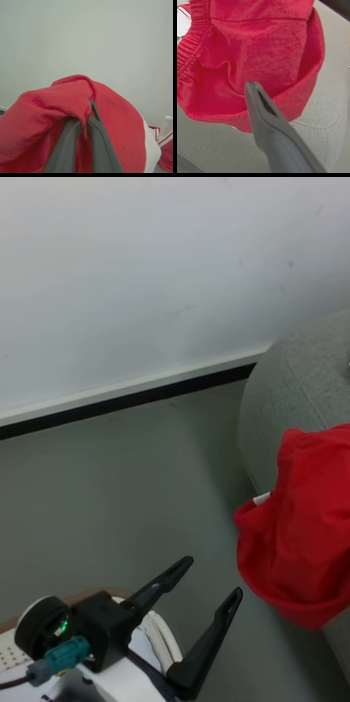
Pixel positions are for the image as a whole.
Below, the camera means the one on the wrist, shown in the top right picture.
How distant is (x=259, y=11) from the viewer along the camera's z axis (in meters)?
0.134

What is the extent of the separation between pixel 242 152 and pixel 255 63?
308 millimetres

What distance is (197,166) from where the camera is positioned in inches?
19.34

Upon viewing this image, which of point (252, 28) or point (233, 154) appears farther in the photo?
point (233, 154)

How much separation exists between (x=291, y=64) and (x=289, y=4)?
0.123 feet

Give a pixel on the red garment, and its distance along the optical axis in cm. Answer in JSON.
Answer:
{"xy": [253, 28], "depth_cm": 13.9}

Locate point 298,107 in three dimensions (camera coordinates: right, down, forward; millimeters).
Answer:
(24, 15, 168)

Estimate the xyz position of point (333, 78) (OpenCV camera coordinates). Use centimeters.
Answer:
(14.8, -1.9, 53.1)

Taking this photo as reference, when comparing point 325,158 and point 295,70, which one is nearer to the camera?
point 295,70

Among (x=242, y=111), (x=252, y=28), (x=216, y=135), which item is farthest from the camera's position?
(x=216, y=135)

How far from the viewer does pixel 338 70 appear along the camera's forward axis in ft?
1.893

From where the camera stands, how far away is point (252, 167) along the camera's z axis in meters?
0.425

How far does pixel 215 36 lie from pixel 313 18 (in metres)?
0.068

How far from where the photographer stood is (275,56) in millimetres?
142

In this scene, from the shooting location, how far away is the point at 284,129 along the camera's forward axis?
0.082 m

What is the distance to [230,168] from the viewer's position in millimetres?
448

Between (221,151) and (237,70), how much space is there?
0.319 m

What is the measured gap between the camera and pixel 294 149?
7.6cm
